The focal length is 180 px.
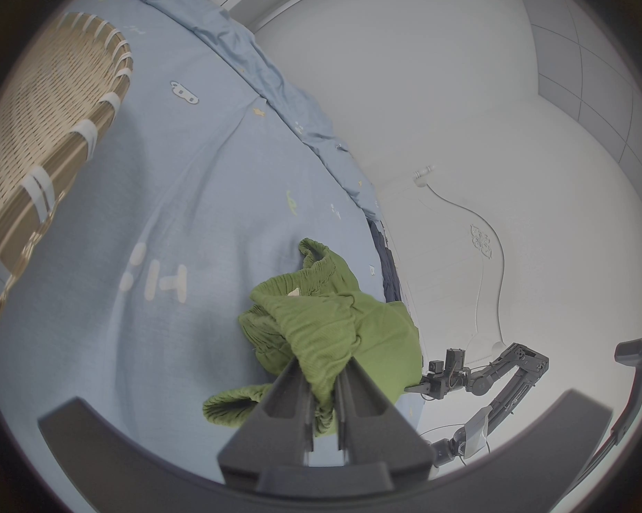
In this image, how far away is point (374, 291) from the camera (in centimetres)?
50.5

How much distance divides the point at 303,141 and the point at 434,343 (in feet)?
3.566

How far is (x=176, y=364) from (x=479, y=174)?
5.272 feet

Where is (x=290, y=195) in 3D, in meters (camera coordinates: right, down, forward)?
(-0.051, -0.103, 0.293)

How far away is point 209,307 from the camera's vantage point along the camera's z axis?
11.8 cm

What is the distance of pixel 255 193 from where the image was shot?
21.5cm

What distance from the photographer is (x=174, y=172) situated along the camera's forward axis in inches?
4.86

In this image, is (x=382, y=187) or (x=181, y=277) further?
(x=382, y=187)

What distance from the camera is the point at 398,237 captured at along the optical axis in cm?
114.7

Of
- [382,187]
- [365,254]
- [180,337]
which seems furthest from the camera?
[382,187]

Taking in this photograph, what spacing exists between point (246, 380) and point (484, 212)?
1326mm

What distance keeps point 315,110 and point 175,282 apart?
74.4cm

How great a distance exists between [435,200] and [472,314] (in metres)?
0.773

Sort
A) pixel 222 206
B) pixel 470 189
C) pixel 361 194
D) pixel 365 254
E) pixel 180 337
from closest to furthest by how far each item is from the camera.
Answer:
pixel 180 337, pixel 222 206, pixel 365 254, pixel 361 194, pixel 470 189

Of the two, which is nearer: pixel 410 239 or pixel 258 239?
pixel 258 239

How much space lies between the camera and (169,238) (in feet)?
0.352

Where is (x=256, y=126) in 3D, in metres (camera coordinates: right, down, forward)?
(-0.121, -0.242, 0.279)

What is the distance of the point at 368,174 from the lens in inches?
64.12

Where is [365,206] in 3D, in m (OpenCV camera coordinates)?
(0.203, -0.233, 0.801)

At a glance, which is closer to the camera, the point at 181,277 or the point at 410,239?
the point at 181,277

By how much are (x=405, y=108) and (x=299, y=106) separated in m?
1.390

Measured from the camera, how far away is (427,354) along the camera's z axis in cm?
79.5

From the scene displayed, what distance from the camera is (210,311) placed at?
11.8 centimetres
